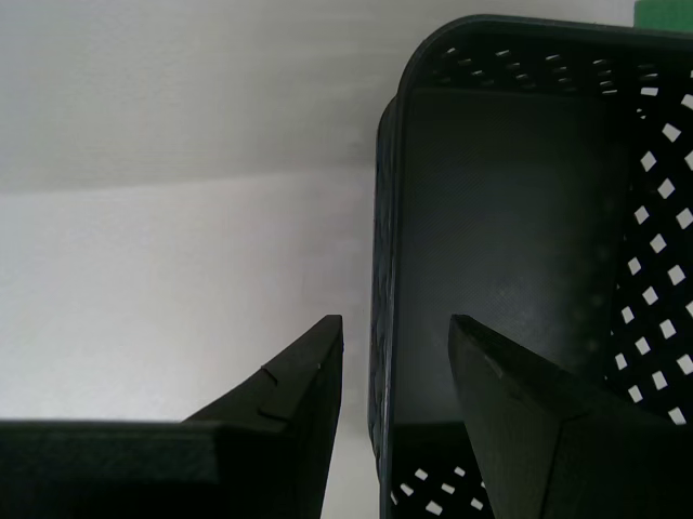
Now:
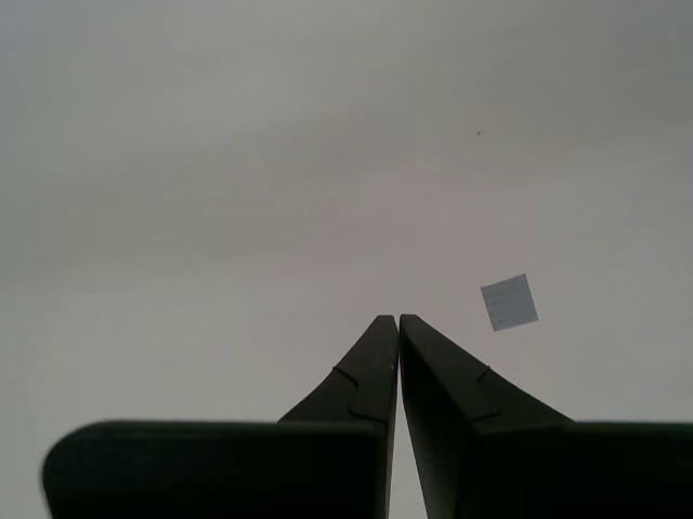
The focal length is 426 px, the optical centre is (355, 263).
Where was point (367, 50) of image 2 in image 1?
out of view
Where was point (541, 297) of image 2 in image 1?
out of view
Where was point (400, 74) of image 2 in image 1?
out of view
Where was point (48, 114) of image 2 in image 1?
out of view
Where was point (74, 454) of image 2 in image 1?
on the gripper
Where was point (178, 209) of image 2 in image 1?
out of view
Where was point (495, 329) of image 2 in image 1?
out of view
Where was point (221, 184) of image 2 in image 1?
out of view
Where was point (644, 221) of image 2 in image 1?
out of view
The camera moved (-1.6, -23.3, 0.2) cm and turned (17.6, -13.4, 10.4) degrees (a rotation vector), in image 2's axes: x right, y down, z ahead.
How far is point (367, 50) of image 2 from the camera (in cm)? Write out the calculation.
Same point in image 1: out of view, so can't triangulate
Estimated depth ~ 23.2 cm
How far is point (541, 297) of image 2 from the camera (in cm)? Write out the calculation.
Same point in image 1: out of view, so can't triangulate
Estimated depth ~ 21.5 cm
